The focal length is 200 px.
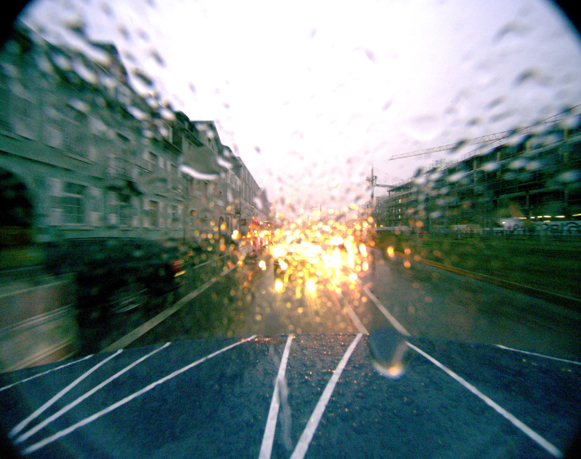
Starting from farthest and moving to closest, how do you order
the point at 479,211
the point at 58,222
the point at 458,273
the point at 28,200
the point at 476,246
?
1. the point at 479,211
2. the point at 476,246
3. the point at 58,222
4. the point at 28,200
5. the point at 458,273

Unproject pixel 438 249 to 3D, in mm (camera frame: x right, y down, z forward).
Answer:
(14231, 1683, 19723)

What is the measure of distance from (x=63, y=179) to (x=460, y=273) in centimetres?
1664

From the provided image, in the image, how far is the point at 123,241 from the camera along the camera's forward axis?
40.1 feet

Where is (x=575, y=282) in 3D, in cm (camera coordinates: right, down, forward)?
(891, 157, 640)

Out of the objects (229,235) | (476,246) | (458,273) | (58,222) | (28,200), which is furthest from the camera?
(229,235)

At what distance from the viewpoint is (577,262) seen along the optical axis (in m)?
11.7

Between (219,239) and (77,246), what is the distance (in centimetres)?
1961

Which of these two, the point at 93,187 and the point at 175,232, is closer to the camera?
the point at 93,187

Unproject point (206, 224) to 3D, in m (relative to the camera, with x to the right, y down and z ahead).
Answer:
(-10.50, -0.87, 25.27)

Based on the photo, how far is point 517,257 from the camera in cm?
1379

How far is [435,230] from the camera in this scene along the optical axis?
59467 mm

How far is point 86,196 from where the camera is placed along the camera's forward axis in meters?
10.1

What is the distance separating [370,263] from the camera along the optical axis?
1024 cm

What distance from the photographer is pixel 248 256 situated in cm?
1198

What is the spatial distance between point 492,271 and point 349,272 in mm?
5316

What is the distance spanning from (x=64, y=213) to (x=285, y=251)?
9958mm

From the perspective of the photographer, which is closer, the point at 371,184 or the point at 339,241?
the point at 339,241

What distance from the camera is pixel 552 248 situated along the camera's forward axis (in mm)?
20121

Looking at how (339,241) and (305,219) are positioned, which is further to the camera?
(339,241)

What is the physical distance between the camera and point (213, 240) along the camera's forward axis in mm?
26838

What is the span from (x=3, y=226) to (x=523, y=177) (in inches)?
2534

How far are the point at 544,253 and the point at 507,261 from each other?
364 inches
